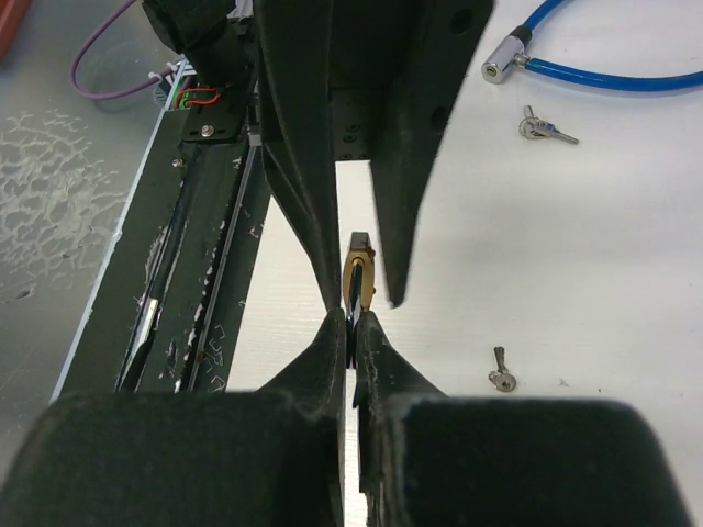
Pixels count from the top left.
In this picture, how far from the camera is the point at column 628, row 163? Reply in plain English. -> Looks like 36.8 centimetres.
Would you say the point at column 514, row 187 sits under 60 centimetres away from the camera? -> yes
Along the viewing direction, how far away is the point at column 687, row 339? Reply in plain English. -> Its depth is about 30.4 centimetres.
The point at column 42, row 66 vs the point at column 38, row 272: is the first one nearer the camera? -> no
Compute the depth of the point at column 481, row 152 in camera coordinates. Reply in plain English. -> 40.4 centimetres or so.
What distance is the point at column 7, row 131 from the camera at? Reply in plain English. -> The camera is 57.4 centimetres from the point at column 7, row 131.
